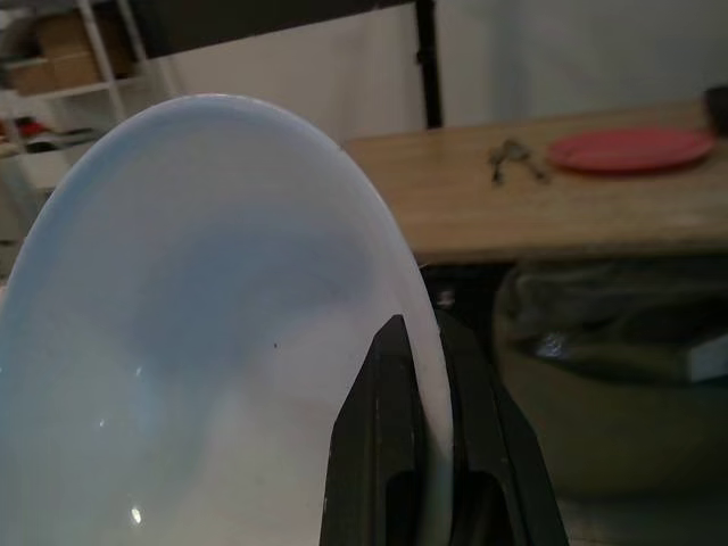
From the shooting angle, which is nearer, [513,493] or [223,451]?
[513,493]

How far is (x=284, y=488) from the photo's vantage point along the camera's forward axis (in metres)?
0.124

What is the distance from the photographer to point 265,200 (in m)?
0.120

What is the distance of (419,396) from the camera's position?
0.074 meters

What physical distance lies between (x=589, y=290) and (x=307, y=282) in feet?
2.643

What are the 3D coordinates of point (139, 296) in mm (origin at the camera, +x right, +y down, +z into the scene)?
(-70, 9, 144)

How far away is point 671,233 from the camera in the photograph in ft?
1.309

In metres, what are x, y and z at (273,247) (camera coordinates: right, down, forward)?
(-0.025, -0.006, 0.129)

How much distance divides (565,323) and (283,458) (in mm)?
791

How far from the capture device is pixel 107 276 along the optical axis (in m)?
0.140

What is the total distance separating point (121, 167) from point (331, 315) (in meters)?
0.068

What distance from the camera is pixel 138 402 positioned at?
0.145 meters

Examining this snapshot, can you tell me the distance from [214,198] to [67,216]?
0.135ft

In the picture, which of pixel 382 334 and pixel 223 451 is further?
pixel 223 451

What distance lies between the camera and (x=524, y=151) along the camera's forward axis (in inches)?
29.62

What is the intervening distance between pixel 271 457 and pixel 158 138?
0.090 metres

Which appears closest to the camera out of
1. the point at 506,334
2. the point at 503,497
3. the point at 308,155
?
the point at 503,497

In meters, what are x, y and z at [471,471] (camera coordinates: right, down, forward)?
(0.015, 0.028, 0.064)

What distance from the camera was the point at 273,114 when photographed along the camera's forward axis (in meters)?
0.089

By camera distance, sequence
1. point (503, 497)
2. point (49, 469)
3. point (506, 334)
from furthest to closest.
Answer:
point (506, 334), point (49, 469), point (503, 497)

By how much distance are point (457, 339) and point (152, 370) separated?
10.7cm

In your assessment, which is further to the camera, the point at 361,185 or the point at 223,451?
the point at 223,451

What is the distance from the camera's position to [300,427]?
12.6 centimetres
